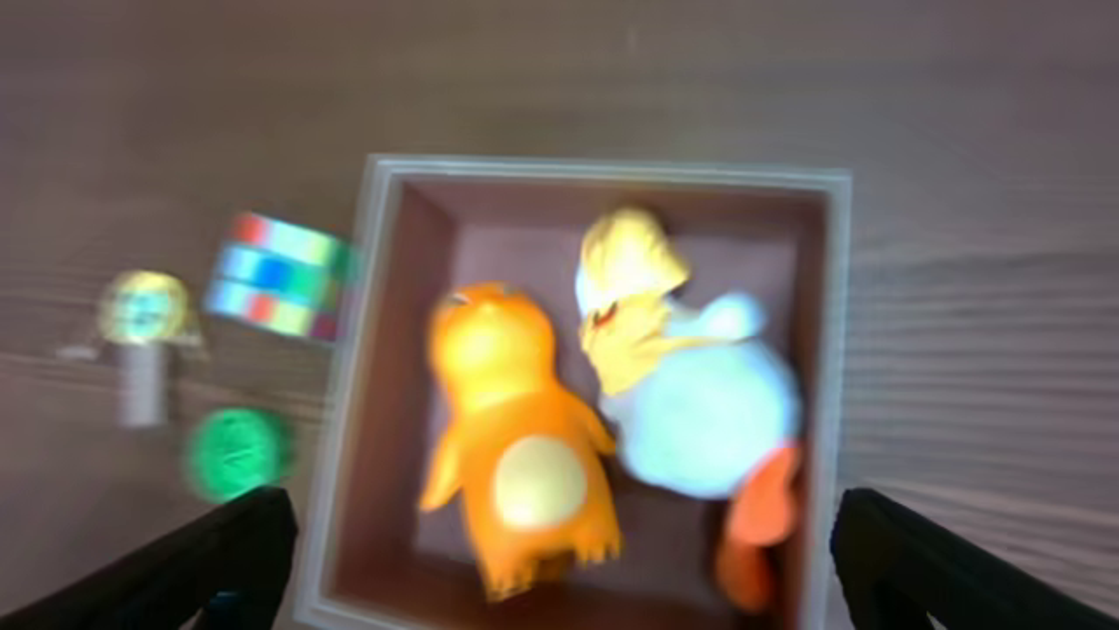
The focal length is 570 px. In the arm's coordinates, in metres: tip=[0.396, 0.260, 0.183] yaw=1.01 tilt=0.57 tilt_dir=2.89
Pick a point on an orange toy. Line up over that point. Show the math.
Orange toy: pixel (527, 438)
Where the gripper would land: (623, 435)
Offset right in the image ≈ -0.040 m
Offset up in the image ≈ -0.002 m
Image right, in the arm's axes = (cos(yaw), sin(yaw)) = (cos(1.01), sin(1.01)) = (0.532, 0.847)
Image up, in the arm's axes = (-sin(yaw), cos(yaw)) = (-0.847, 0.532)
Move = offset right · image right + offset up · image up = -0.040 · (0.532, 0.847) + (-0.002) · (-0.847, 0.532) = (-0.020, -0.035) m
Target = tip + move = (0.396, 0.260) + (-0.020, -0.035) = (0.376, 0.225) m
Length of the move = √((-0.020)² + (-0.035)²) = 0.040 m
Lined up before the move (within 0.02 m)? 0.040 ≥ 0.02, so no
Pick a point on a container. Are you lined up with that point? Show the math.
Container: pixel (467, 219)
Where the gripper would land: (623, 435)
Offset right in the image ≈ -0.087 m
Offset up in the image ≈ 0.109 m
Image right, in the arm's axes = (cos(yaw), sin(yaw)) = (cos(1.01), sin(1.01)) = (0.532, 0.847)
Image up, in the arm's axes = (-sin(yaw), cos(yaw)) = (-0.847, 0.532)
Move = offset right · image right + offset up · image up = -0.087 · (0.532, 0.847) + 0.109 · (-0.847, 0.532) = (-0.139, -0.016) m
Target = tip + move = (0.396, 0.260) + (-0.139, -0.016) = (0.257, 0.244) m
Length of the move = √((-0.139)² + (-0.016)²) = 0.140 m
Lined up (within 0.02 m)? 0.140 ≥ 0.02, so no
